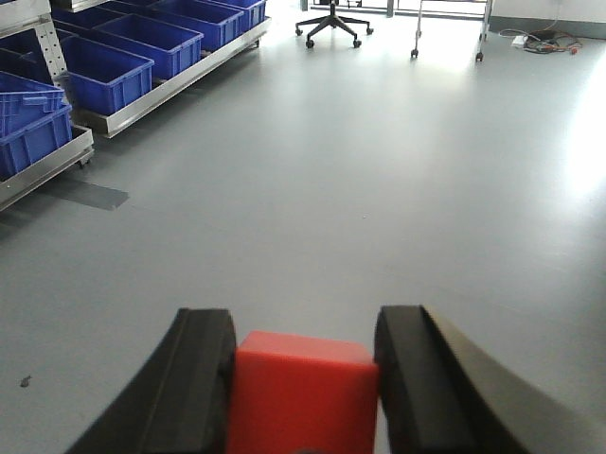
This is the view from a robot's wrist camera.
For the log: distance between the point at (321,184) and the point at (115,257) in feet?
Approx. 2.8 feet.
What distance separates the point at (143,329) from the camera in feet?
Approx. 4.6 feet.
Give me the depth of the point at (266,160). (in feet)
Approx. 7.2 feet.
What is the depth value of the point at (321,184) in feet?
Approx. 6.6 feet.
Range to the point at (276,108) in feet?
Approx. 8.8 feet.
